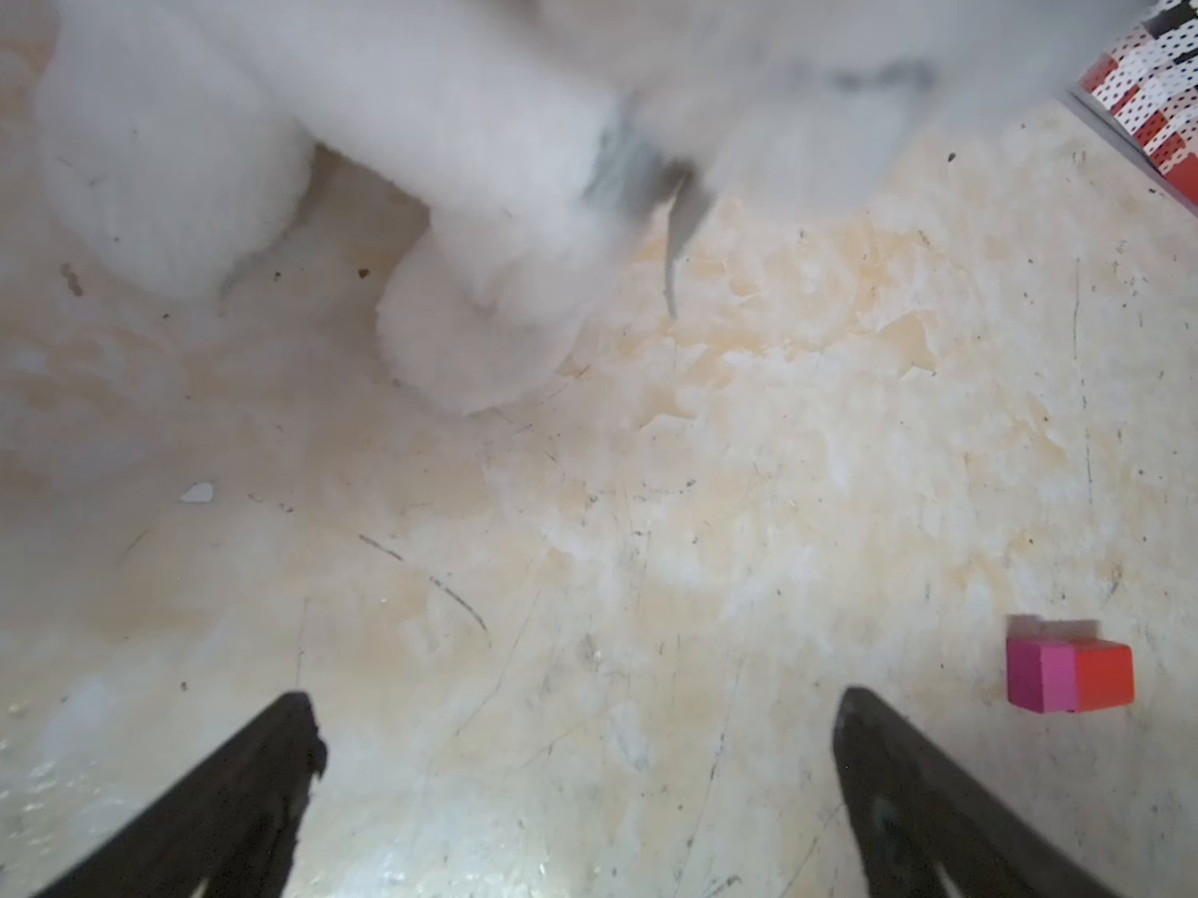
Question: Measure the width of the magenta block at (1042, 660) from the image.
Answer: 35 millimeters

